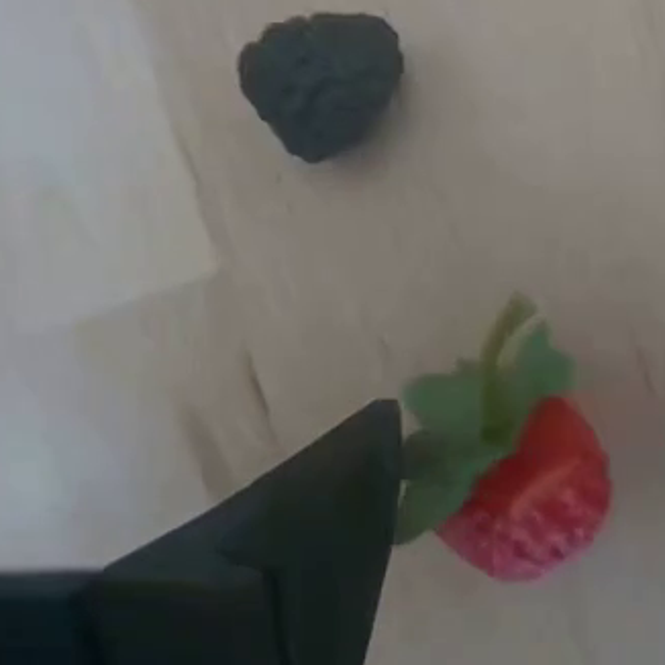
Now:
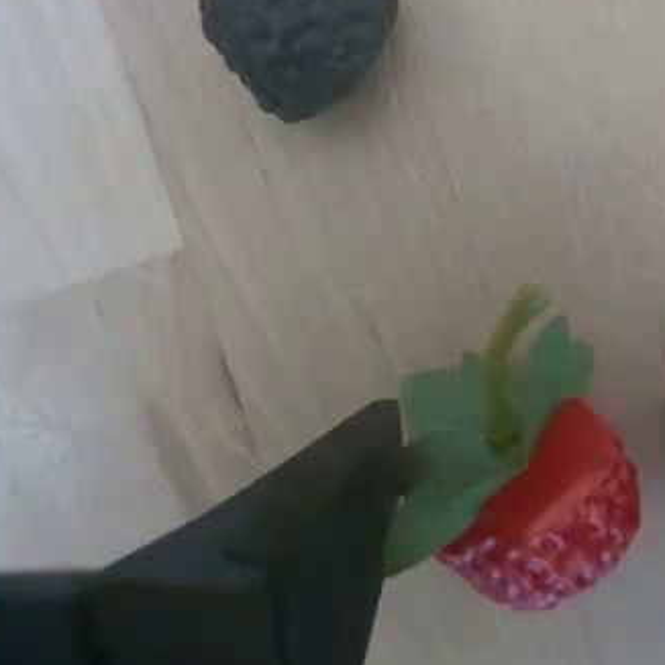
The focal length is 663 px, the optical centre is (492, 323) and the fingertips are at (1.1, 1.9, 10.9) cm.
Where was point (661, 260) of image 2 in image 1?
[633, 273]
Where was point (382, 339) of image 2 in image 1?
[391, 345]
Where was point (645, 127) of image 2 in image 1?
[619, 161]
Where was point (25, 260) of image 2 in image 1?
[84, 283]
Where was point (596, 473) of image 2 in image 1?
[571, 458]
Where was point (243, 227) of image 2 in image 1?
[271, 253]
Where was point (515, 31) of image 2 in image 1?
[506, 83]
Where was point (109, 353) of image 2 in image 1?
[152, 363]
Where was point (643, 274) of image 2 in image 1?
[617, 286]
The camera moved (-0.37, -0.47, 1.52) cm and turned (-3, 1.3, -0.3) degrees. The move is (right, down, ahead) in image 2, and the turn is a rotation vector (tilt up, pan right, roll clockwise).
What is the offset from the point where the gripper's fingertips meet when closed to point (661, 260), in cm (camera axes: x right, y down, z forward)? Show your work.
Match in image 1: (633, 273)
Lens distortion: small
Without the rotation = (633, 273) rotated by (3, -1.3, 0.3) degrees = (618, 239)
Parallax in x = 618 - 661 = -43 px
Pixels from centre = 618 - 492 = 126 px
Depth = (focal length * move right - pixels from centre * move ahead) / parallax = (663 * (-0.37) - 126 * 1.52) / (-43) = (-245.31 - 191.52) / (-43) = -436.83 / (-43) = 10.2 cm
Right of the camera = (x - centre x) * depth / focal length = (661 - 492) * 10.2 / 663 = 2.6 cm
Down from the camera = (y - centre y) * depth / focal length = (260 - 323) * 10.2 / 663 = -1.0 cm
Offset = (right, down, depth) - fingertips = (2.6, -1.0, 10.2) - (1.1, 1.9, 10.9) = (1.5, -2.9, -0.7) cm
Would the fingertips close on that exact spot? no
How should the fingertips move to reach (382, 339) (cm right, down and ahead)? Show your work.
Match in image 1: (391, 345)
Lens distortion: small
Without the rotation = (391, 345) rotated by (3, -1.3, 0.3) degrees = (376, 310)
Parallax in y = 310 - 339 = -29 px
Pixels from centre = 310 - 323 = -13 px
Depth = (focal length * move down - pixels from centre * move ahead) / parallax = (663 * (-0.47) - (-13) * 1.52) / (-29) = (-311.61 - (-19.76)) / (-29) = -291.85 / (-29) = 10.1 cm
Right of the camera = (x - centre x) * depth / focal length = (382 - 492) * 10.1 / 663 = -1.7 cm
Down from the camera = (y - centre y) * depth / focal length = (339 - 323) * 10.1 / 663 = 0.2 cm
Offset = (right, down, depth) - fingertips = (-1.7, 0.2, 10.1) - (1.1, 1.9, 10.9) = (-2.8, -1.7, -0.8) cm
Would the fingertips close on that exact spot? maybe
